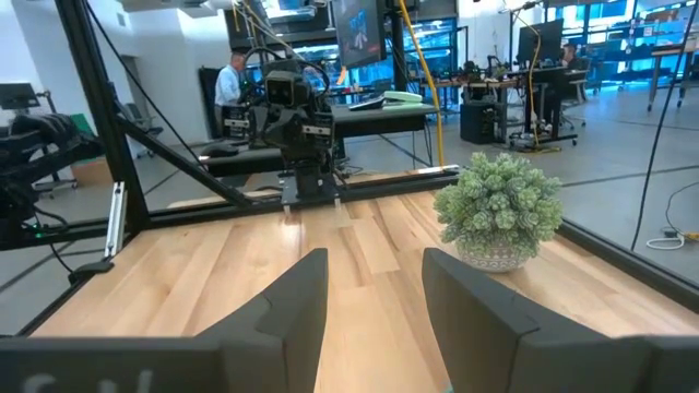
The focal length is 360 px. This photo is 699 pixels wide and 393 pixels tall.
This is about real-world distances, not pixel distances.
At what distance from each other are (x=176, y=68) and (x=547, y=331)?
6.18m

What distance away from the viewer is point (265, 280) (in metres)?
0.50

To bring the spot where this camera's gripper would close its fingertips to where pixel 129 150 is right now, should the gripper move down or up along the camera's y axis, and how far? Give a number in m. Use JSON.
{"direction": "up", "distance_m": 0.114}

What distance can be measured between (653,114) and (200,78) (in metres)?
6.59

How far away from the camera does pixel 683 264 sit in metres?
1.82

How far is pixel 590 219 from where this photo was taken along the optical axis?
7.829 feet

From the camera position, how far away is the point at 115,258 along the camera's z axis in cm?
62.2

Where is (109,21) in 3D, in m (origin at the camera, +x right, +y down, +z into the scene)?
(-3.386, -2.537, 5.023)

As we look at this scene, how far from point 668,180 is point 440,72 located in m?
3.17

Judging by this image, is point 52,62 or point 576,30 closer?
point 52,62

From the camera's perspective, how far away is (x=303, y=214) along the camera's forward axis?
29.01 inches

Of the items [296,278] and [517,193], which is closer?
[296,278]

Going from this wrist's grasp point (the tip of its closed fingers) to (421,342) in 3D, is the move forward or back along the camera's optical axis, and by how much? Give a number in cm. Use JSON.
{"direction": "forward", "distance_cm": 24.3}

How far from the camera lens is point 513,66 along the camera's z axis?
451.3cm

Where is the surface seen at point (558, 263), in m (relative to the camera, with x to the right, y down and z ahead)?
(0.276, 0.085, 0.457)

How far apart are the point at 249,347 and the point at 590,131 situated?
5983 mm

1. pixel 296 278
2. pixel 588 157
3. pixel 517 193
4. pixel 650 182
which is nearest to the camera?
pixel 296 278

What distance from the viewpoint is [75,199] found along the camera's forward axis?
3.74 meters

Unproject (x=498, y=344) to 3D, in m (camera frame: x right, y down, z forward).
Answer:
(0.028, 0.027, 0.064)

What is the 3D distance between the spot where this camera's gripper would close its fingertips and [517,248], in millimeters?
344

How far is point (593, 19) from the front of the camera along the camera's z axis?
16.103 feet

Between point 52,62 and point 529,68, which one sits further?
point 52,62

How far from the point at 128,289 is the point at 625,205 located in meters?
3.08

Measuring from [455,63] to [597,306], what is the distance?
542.5 centimetres

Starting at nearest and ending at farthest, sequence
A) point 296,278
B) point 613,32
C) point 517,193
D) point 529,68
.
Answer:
point 296,278 < point 517,193 < point 529,68 < point 613,32

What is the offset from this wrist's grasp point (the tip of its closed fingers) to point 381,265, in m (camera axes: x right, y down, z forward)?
(0.040, 0.078, 0.394)

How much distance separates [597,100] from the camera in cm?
530.5
